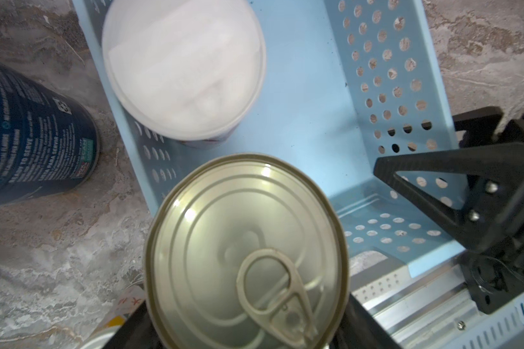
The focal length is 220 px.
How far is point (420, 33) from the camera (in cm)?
15.2
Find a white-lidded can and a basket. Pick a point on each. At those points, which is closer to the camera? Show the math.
White-lidded can: at (183, 45), depth ≈ 8.6 cm
Basket: at (350, 104), depth ≈ 23.2 cm
Depths: 8.6 < 23.2
Closer: white-lidded can
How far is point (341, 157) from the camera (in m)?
0.23
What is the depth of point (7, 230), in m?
0.18
